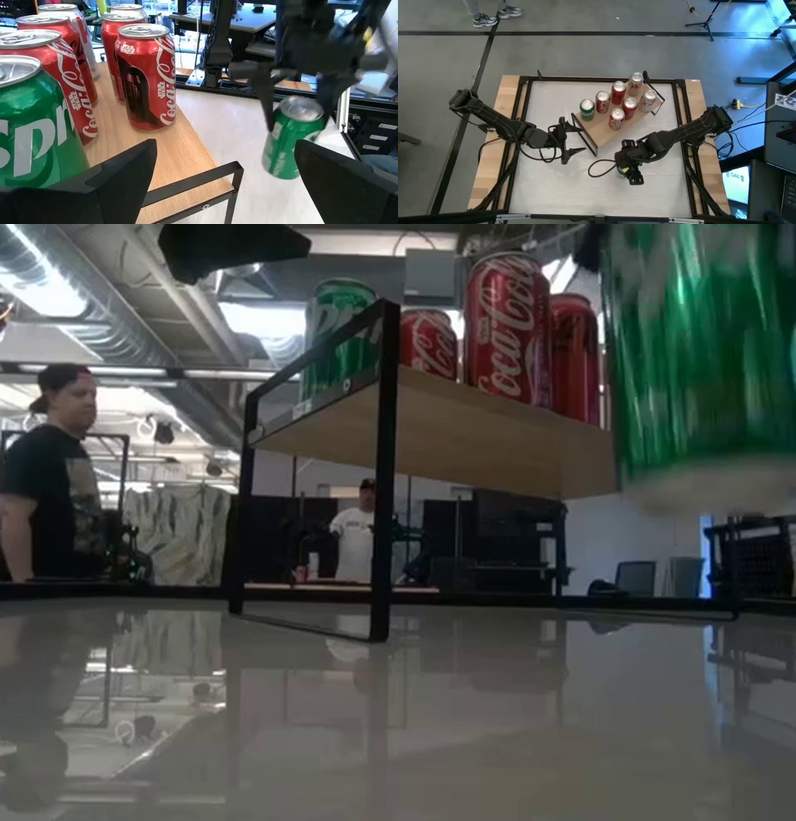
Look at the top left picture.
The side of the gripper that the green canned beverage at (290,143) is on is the right.
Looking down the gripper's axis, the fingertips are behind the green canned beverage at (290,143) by 5.9 inches.
